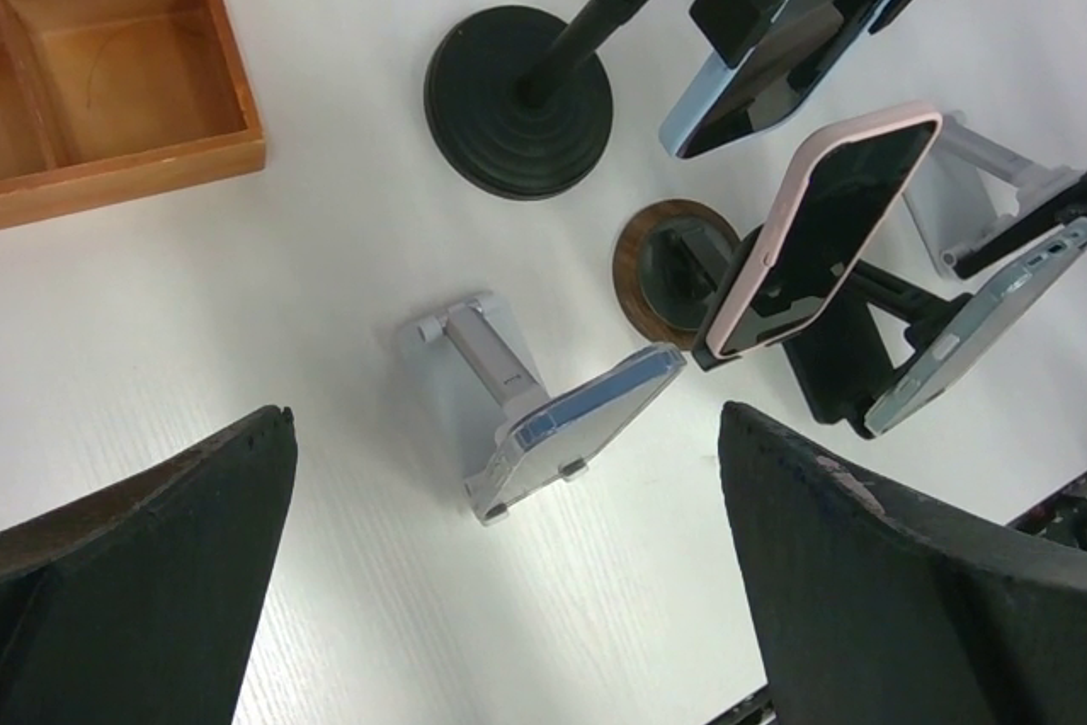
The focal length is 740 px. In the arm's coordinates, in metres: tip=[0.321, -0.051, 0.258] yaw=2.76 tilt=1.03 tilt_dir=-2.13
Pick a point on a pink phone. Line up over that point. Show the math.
Pink phone: pixel (853, 165)
Spot straight below the gripper: (371, 415)
Error right in the picture ≈ 0.182 m
Error up in the picture ≈ 0.102 m
Picture right, in the arm's axes = (cos(yaw), sin(yaw)) = (cos(2.76), sin(2.76)) = (-0.928, 0.372)
Picture up, in the arm's axes = (-sin(yaw), cos(yaw)) = (-0.372, -0.928)
Move = error right * picture right + error up * picture up = 0.182 * (-0.928, 0.372) + 0.102 * (-0.372, -0.928) = (-0.207, -0.027) m
New position = tip + move = (0.321, -0.051) + (-0.207, -0.027) = (0.114, -0.078) m
Distance to move = sqrt((-0.207)^2 + (-0.027)^2) = 0.209 m
Lined up before the move (within 0.02 m)? 0.209 >= 0.02, so no
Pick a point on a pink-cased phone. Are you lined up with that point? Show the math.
Pink-cased phone: pixel (912, 114)
Spot straight below the gripper: (371, 415)
Error right in the picture ≈ 0.201 m
Error up in the picture ≈ 0.122 m
Picture right, in the arm's axes = (cos(yaw), sin(yaw)) = (cos(2.76), sin(2.76)) = (-0.928, 0.372)
Picture up, in the arm's axes = (-sin(yaw), cos(yaw)) = (-0.372, -0.928)
Move = error right * picture right + error up * picture up = 0.201 * (-0.928, 0.372) + 0.122 * (-0.372, -0.928) = (-0.232, -0.038) m
New position = tip + move = (0.321, -0.051) + (-0.232, -0.038) = (0.089, -0.089) m
Distance to move = sqrt((-0.232)^2 + (-0.038)^2) = 0.235 m
Lined up (within 0.02 m)? 0.235 >= 0.02, so no
